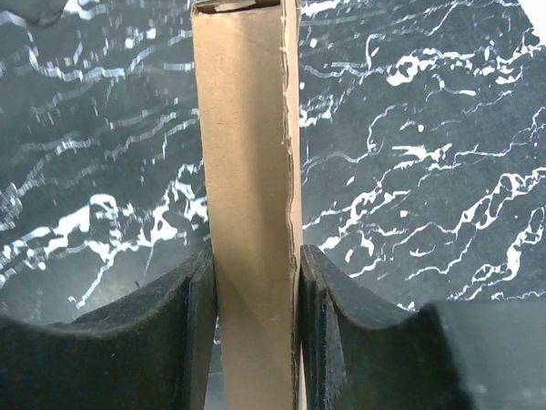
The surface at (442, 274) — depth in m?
0.331 m
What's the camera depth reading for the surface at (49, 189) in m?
0.294 m
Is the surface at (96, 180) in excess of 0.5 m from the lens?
nope
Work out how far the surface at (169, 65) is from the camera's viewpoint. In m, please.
0.329 m
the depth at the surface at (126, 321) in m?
0.071 m
